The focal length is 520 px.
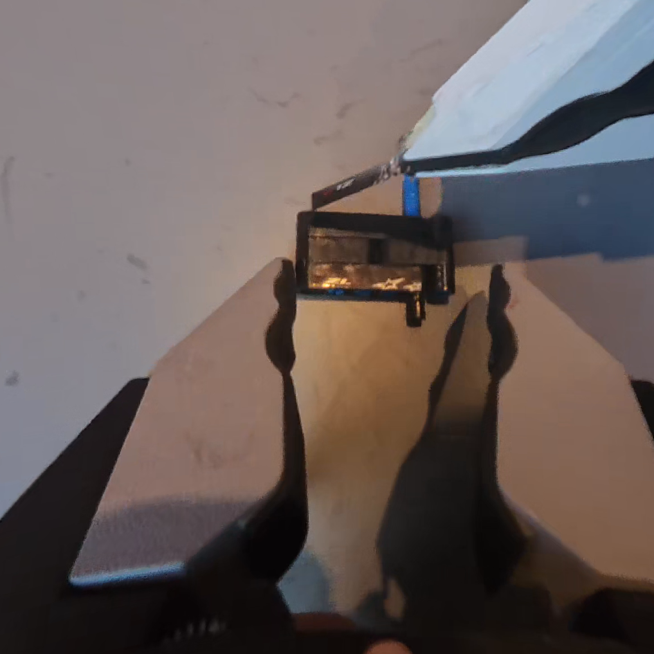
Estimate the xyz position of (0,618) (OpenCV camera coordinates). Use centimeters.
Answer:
(-3.5, 3.2, 6.4)

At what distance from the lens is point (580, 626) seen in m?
0.063

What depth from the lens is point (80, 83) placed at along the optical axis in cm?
16.4

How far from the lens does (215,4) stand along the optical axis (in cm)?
17.3

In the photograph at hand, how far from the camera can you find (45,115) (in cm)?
16.1

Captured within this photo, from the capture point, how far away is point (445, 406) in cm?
15.2

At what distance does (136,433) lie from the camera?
0.283 feet

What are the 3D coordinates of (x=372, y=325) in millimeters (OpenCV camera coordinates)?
(15, -1, 155)

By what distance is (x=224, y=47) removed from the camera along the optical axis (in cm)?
17.0

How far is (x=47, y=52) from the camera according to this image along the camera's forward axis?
0.542 feet

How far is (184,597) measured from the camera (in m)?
0.066

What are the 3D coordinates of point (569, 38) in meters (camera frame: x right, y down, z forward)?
(0.047, -0.055, 0.092)
